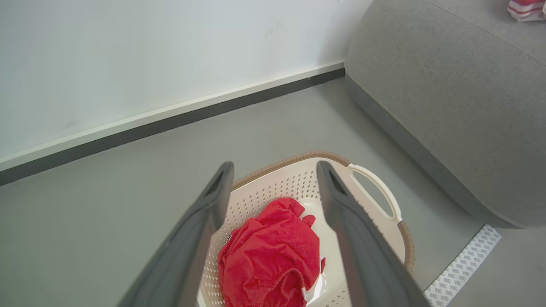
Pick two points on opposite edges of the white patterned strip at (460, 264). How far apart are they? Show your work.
True size ≈ 4.5 cm
Edges: (454, 258), (472, 275)
Size in pixels = √((472 − 454)² + (275 − 258)²) = 25 px
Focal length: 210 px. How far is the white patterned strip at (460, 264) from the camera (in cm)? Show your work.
Distance = focal length × true size ÷ size in pixels = 210 × 4.5 ÷ 25 = 37.8 cm
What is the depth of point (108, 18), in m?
0.325
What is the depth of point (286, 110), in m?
0.617
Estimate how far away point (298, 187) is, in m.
0.406
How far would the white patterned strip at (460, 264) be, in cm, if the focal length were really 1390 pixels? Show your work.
Distance = focal length × true size ÷ size in pixels = 1390 × 4.5 ÷ 25 = 250.2 cm
